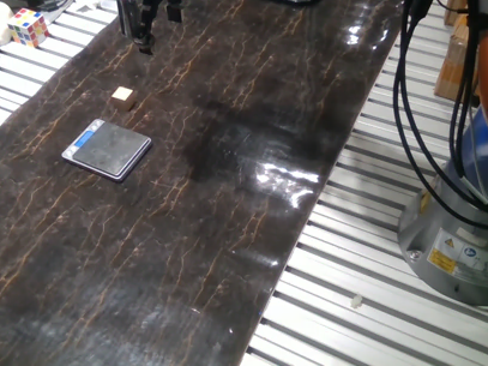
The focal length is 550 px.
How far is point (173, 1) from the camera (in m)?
0.846
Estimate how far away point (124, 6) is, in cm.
73.8
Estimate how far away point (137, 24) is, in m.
0.754
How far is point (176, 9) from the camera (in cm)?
85.3
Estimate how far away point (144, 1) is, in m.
0.760
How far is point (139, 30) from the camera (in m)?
0.764
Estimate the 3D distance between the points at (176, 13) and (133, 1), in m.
0.139
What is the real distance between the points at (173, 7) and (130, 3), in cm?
13.5
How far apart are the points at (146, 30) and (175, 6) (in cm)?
9.4
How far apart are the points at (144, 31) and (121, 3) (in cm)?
5.6
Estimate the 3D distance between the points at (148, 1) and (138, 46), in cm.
6.9
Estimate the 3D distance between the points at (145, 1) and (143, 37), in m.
0.053
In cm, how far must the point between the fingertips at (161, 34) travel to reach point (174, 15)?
4.3
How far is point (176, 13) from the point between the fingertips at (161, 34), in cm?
4.4
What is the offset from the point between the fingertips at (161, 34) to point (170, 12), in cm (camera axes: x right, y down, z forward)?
1.3, -3.8, 1.9
